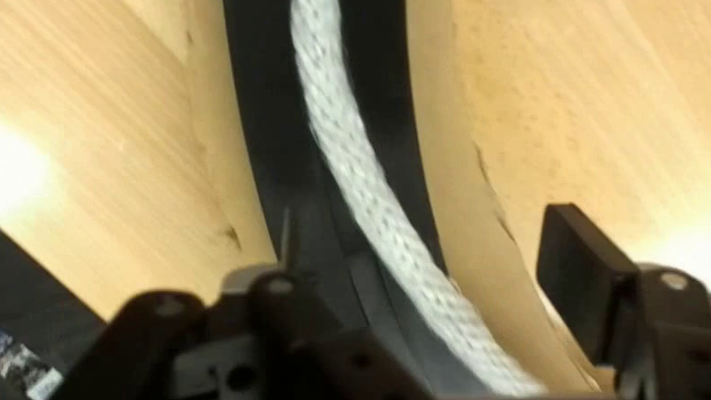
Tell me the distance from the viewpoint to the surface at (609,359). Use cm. About 14 cm.
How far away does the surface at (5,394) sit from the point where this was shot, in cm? About 120 cm.
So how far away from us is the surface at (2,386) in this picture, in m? Roughly 1.20 m from the viewpoint.
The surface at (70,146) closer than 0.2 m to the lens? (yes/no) No.
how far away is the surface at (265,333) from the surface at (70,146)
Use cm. Looks like 24 cm.
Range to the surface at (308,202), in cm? The depth is 22 cm.
